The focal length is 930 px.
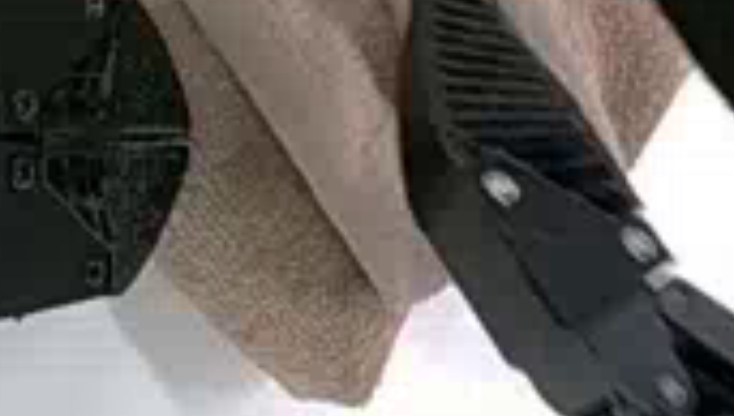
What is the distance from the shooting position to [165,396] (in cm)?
24.4

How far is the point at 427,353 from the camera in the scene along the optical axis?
0.328 meters

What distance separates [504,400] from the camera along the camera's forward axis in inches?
14.77

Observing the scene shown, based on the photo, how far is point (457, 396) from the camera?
0.348 m

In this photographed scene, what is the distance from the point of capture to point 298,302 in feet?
0.751

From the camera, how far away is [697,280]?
505mm
